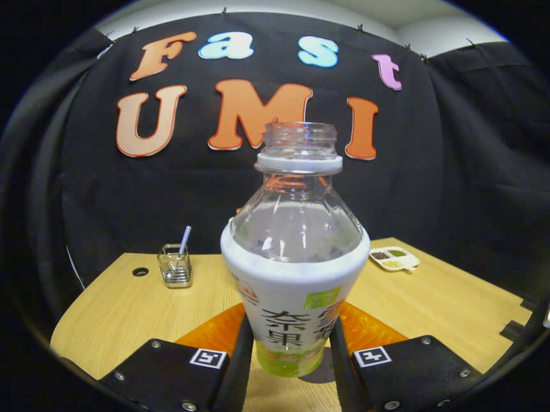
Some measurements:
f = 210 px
| the small white tray at 394,258 depth value | 60 cm |
| farther target (the wooden table at 452,307, the point at 275,81) | the point at 275,81 |
| camera range to the point at 344,266 | 7 cm |
| the point at 157,311 depth value | 35 cm |
| the point at 351,351 observed depth | 7 cm |
| the point at 238,128 depth from viewpoint | 65 cm |
| depth to the point at 277,107 | 67 cm |
| the point at 364,298 z-depth | 42 cm |
